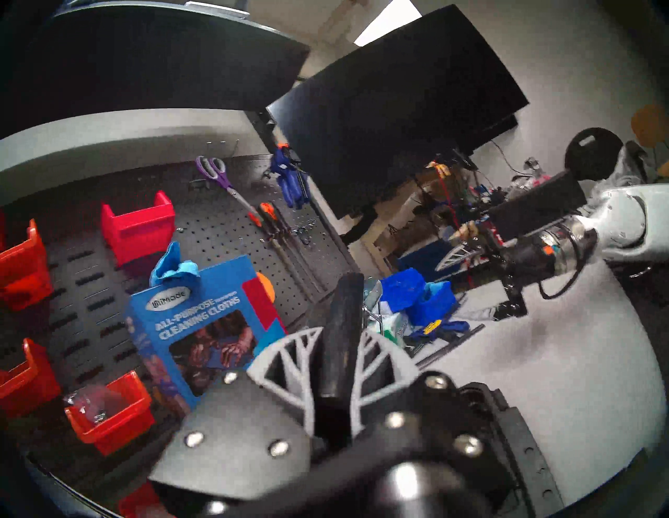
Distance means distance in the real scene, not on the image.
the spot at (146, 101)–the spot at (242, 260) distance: 547 millimeters
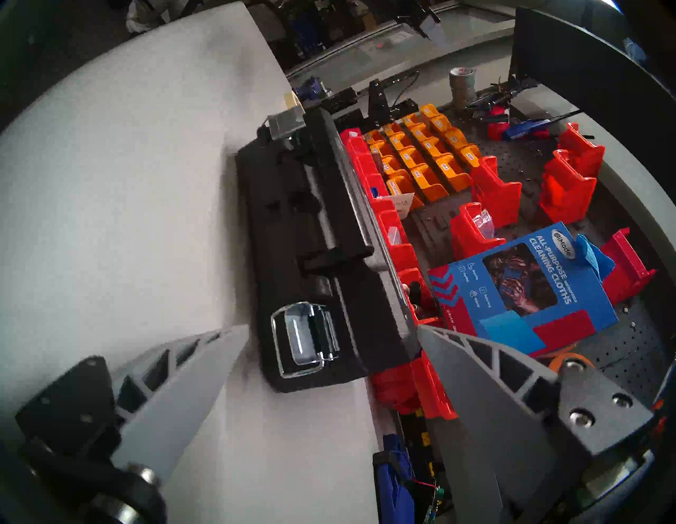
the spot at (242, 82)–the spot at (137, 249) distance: 385 millimeters
